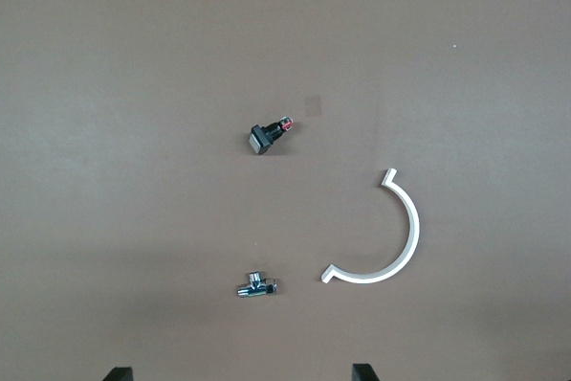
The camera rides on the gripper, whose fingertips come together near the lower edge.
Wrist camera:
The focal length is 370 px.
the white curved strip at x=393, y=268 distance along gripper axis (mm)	383
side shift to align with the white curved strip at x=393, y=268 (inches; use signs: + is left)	-7.7
